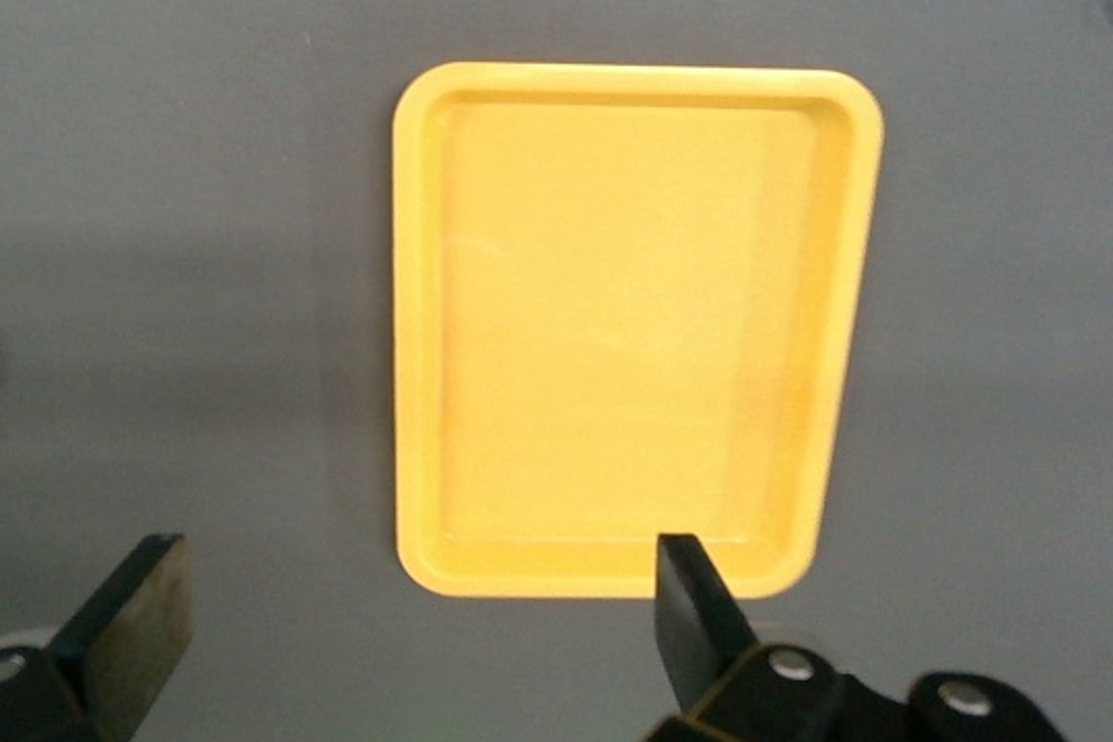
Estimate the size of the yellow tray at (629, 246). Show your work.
Physical span ≈ 26.7 cm
Edge pixels: (396, 328), (849, 333)
Span in the image = √((849 - 396)² + (333 - 328)²) = 453 px
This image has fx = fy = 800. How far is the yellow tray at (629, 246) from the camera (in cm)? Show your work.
Depth = focal length · physical span / span in the image = 800 · 26.7 / 453 = 47.2 cm
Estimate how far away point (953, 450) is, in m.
0.522
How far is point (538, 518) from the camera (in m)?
0.535
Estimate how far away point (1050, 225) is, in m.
0.479
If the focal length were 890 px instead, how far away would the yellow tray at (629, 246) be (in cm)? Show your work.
Depth = focal length · physical span / span in the image = 890 · 26.7 / 453 = 52.5 cm
